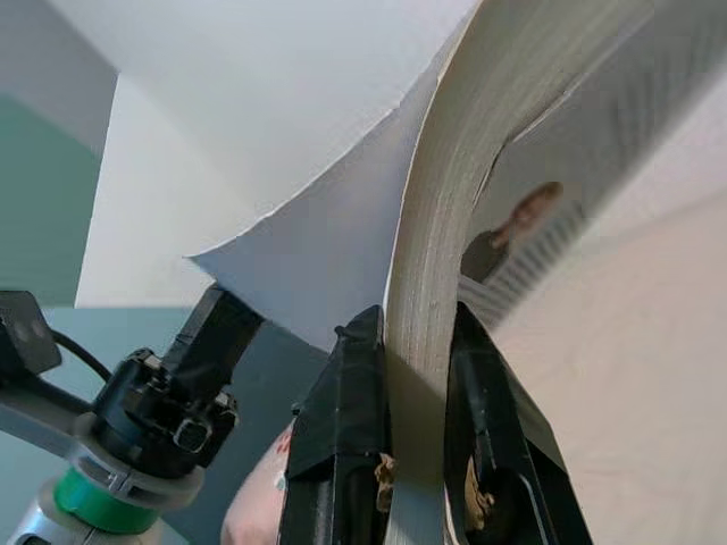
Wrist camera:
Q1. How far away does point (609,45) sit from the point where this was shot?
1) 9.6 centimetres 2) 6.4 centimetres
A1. 1

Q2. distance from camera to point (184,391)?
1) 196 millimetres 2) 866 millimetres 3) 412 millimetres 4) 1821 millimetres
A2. 1

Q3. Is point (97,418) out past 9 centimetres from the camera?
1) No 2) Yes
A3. 2

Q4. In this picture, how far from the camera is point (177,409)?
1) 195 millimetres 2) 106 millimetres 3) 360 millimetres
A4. 1

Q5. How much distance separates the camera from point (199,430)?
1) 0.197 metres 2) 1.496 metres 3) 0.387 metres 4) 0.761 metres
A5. 1

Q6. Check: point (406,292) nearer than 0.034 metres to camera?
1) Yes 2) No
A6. 2

